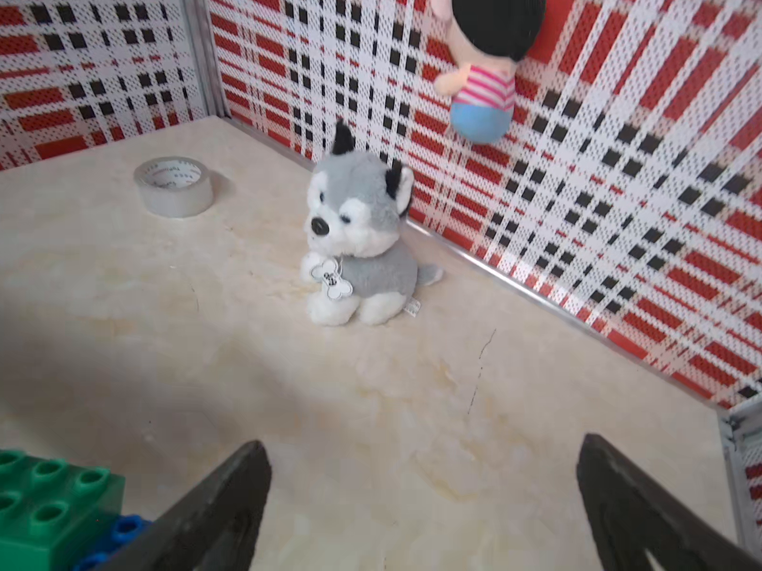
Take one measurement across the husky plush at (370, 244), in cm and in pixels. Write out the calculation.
Actual size ≈ 21.0 cm
Opposite edges: (368, 152), (372, 324)
Size in pixels = sqrt((372 - 368)^2 + (324 - 152)^2) = 172 px
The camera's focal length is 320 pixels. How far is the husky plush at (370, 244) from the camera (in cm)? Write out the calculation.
Distance = focal length * actual size / size in pixels = 320 * 21.0 / 172 = 39.1 cm
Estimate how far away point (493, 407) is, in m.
0.44
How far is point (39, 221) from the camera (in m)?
0.45
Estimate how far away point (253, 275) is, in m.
0.48
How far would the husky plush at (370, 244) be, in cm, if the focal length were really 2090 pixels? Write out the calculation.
Distance = focal length * actual size / size in pixels = 2090 * 21.0 / 172 = 255.2 cm
